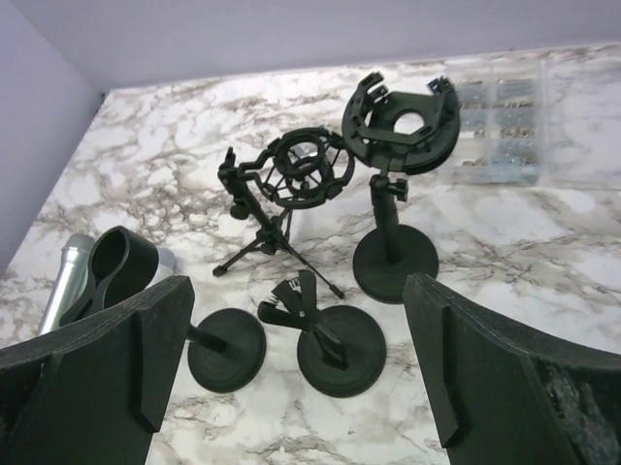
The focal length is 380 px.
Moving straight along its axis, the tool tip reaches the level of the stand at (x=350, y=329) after 0.129 meters.
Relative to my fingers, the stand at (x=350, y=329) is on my right.
